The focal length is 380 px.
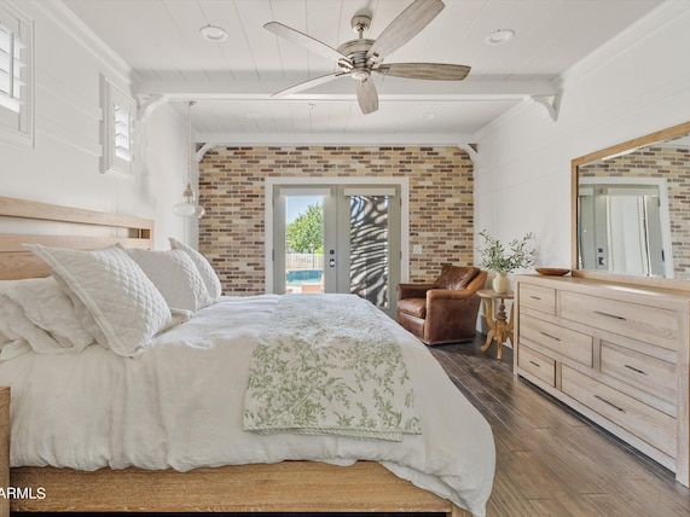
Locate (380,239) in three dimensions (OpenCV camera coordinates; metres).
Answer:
(0.48, -0.26, 5.24)

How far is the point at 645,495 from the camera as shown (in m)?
1.70

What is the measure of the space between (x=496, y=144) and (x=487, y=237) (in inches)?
44.4

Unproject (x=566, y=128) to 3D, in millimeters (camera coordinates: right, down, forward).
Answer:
(1933, -1136, 3339)

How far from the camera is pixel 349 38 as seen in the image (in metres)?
2.68

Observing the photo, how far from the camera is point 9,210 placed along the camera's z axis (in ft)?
6.09

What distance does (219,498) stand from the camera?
139 cm

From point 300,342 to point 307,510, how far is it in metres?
0.59

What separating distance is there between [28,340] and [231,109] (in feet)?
10.6

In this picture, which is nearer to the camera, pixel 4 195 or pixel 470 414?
pixel 470 414

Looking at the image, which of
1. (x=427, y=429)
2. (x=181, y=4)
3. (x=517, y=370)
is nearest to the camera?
(x=427, y=429)

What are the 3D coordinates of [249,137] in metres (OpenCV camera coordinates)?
(-1.26, -1.60, 5.03)

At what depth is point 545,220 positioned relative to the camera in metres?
3.67

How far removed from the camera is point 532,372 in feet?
10.0

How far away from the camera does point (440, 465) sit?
1348 millimetres

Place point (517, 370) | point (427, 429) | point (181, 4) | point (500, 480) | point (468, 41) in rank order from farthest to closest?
1. point (517, 370)
2. point (468, 41)
3. point (181, 4)
4. point (500, 480)
5. point (427, 429)

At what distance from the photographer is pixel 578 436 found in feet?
7.32

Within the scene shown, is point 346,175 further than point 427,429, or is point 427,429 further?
point 346,175

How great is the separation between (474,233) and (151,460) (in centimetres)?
471

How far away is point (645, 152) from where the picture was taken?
8.12 feet

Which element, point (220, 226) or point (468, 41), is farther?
point (220, 226)

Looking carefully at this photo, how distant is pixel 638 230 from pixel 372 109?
1.97 meters

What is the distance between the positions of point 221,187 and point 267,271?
126cm
